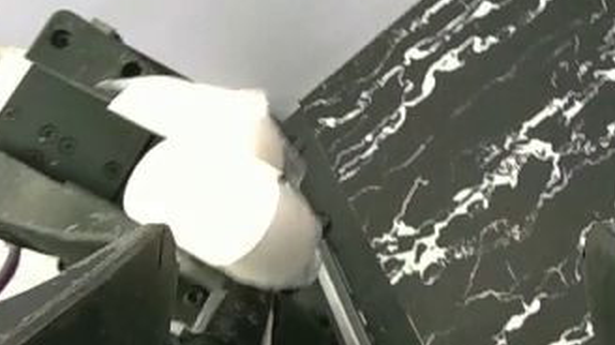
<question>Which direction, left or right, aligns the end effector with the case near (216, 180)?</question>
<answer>Should be left.</answer>
